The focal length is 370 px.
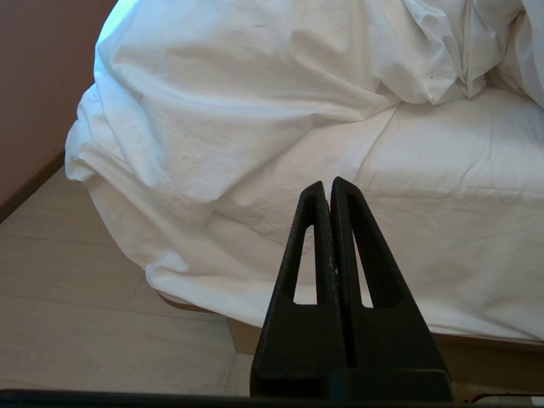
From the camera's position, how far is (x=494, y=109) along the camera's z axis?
40.9 cm

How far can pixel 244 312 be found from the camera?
1.747 feet

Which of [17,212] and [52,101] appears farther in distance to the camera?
[52,101]

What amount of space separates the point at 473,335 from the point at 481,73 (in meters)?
0.331

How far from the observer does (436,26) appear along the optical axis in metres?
0.365

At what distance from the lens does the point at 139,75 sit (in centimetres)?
42.5

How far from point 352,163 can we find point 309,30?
0.140 metres

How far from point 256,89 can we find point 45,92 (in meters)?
1.270

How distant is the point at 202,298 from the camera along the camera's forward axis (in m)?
0.547

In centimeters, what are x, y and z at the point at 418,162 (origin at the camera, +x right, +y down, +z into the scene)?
(15.7, -4.4, 38.8)

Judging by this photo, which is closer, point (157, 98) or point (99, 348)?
point (157, 98)

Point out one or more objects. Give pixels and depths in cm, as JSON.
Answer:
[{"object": "bed", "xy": [431, 264], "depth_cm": 44.7}, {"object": "duvet", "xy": [228, 85], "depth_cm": 40.5}]

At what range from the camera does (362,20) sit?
1.229ft

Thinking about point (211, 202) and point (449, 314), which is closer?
point (211, 202)

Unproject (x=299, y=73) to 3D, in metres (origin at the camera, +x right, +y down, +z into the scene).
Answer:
(0.029, -0.134, 0.382)

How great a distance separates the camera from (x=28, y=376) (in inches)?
32.54

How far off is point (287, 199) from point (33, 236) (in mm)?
1055

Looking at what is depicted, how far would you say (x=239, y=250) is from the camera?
0.511 metres
